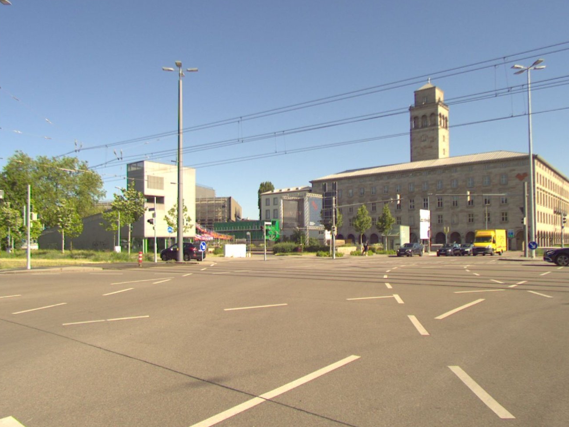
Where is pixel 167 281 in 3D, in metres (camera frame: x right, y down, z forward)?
(-4.17, 2.35, 15.52)

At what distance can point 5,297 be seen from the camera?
11.4 meters

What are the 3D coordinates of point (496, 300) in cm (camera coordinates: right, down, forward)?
(463, 186, 972)

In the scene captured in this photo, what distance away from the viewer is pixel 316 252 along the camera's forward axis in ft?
193

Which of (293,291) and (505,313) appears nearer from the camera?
(505,313)

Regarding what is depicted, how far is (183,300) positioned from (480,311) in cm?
641

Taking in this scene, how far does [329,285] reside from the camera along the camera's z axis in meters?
13.3

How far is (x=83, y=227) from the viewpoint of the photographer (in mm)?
74359

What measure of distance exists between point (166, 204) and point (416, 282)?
57.0m

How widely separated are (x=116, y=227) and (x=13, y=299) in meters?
49.3

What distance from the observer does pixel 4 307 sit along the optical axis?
957cm

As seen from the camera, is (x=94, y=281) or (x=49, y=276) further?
(x=49, y=276)

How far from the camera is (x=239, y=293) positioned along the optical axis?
11329 mm

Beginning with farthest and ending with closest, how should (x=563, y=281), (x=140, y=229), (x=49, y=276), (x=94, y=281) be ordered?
(x=140, y=229) > (x=49, y=276) > (x=94, y=281) > (x=563, y=281)

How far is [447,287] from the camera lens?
12.3 meters

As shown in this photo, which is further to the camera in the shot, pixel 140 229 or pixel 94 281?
pixel 140 229

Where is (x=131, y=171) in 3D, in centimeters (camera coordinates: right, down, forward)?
(-2283, -615, 6544)

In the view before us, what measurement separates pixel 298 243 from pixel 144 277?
4971cm

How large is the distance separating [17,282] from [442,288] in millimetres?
14666

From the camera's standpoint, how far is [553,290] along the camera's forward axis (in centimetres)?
1142

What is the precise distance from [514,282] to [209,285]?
9417 mm

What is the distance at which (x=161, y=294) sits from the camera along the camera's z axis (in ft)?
38.5

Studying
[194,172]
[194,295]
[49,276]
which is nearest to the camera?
[194,295]
